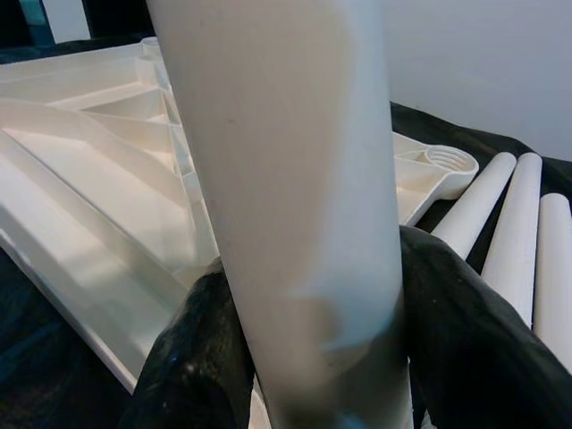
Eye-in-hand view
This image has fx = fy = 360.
Prompt: How far from the camera would you say the leg at (295, 197) is? Round it.
Response: 6 centimeters

Prompt: Could you estimate how far pixel (309, 407) is from the camera? Round it.
Response: 7 centimeters

Prompt: closer one? pixel (290, 403) / pixel (556, 113)
Response: Pixel (290, 403)

Prompt: dist the leg at (295, 197) to pixel (204, 369)? Round it.
Response: 3 centimeters

